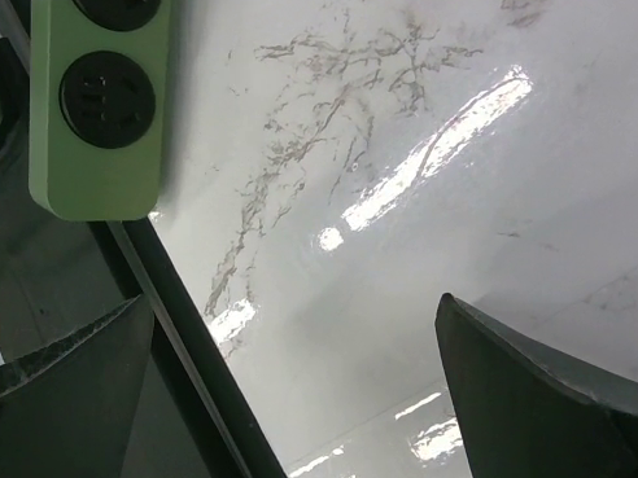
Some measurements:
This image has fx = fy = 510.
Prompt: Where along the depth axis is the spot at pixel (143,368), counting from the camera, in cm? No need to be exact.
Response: 14 cm

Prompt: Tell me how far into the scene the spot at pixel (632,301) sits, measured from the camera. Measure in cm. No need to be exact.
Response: 14 cm

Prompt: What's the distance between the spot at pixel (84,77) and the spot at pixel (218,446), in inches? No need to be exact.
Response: 6 in

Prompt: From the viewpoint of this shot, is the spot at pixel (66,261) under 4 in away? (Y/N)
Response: N

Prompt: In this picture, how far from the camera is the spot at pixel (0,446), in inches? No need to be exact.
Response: 3 in

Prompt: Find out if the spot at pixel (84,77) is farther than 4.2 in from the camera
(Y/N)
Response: Y

